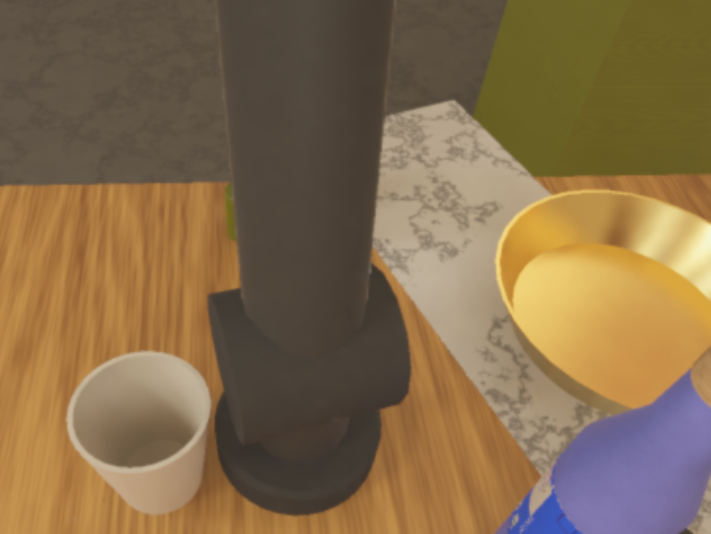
* **straight-line distance the pan at (658, 312) to the surface at (603, 409):** 12.9 cm
* **straight-line distance the bottle at (638, 473) to the surface at (664, 434):** 2.4 cm
* **straight-line distance the surface at (448, 61) to the surface at (331, 129):** 233.3 cm
* **straight-line distance the surface at (229, 422) to the surface at (536, 445):** 22.3 cm
